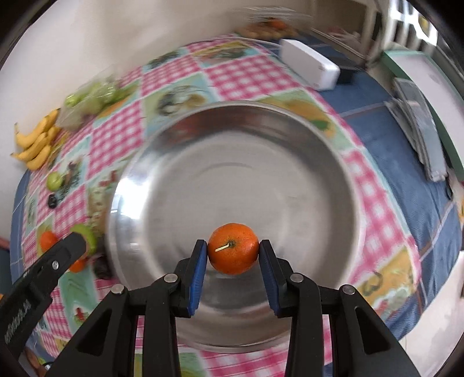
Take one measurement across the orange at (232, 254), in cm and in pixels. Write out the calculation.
Physical span ≈ 3.7 cm
Opposite edges: (232, 275), (234, 222)
Apparent span = √((234 − 232)² + (275 − 222)²) = 53 px
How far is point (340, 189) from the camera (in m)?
0.136
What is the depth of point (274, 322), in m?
0.114
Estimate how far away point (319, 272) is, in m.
0.131
